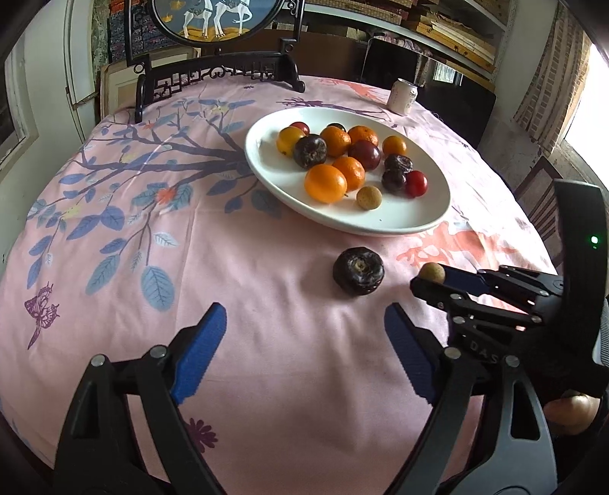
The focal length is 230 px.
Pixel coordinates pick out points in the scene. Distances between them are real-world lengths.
As the crow flies, the spot at pixel (334, 125) to the spot at pixel (455, 136) is 15.8 in.
Ranking the spot at pixel (486, 357) and the spot at pixel (334, 125) by depth, the farther comes out as the spot at pixel (334, 125).
distance from the spot at pixel (439, 292) to the spot at pixel (389, 59) is roughly 120.9 in
In this image, the spot at pixel (455, 136) is behind the spot at pixel (194, 75) by roughly 3.3 in.
Between the spot at pixel (486, 357) and the spot at pixel (336, 210), the distance is 7.2 in.
